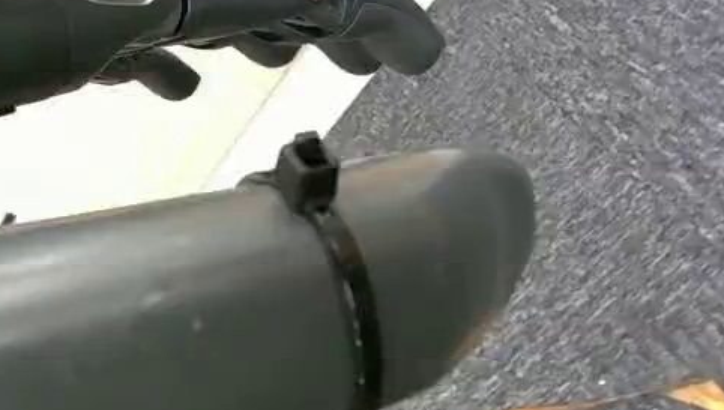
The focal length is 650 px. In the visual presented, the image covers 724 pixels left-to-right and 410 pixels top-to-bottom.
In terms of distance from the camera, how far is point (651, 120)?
0.496 metres

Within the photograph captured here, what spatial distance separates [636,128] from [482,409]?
0.247 metres

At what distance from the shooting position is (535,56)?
1.939ft

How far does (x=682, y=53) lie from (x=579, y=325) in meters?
0.209

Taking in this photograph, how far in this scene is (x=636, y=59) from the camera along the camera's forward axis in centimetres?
51.8

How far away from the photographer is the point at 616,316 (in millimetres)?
475

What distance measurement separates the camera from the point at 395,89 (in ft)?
2.350

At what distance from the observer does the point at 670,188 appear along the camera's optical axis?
0.471m

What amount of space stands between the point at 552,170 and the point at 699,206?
0.119 m

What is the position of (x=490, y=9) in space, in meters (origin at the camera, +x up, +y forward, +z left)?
(0.189, 0.646, -0.121)

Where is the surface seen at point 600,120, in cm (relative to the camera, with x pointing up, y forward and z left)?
(6.5, 52.6, -18.1)

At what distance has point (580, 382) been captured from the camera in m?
0.480

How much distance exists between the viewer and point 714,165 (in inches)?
17.89

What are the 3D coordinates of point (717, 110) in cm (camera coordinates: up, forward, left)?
(6.3, 46.4, -23.5)

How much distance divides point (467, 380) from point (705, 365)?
0.183 m

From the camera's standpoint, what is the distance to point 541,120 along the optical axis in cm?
56.7
